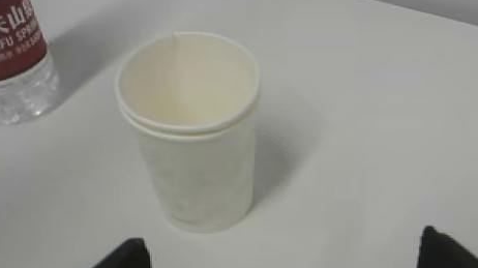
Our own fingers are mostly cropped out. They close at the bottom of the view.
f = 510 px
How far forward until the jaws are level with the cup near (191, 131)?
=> It's 9.7 cm.
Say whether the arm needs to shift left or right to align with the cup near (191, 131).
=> Left.
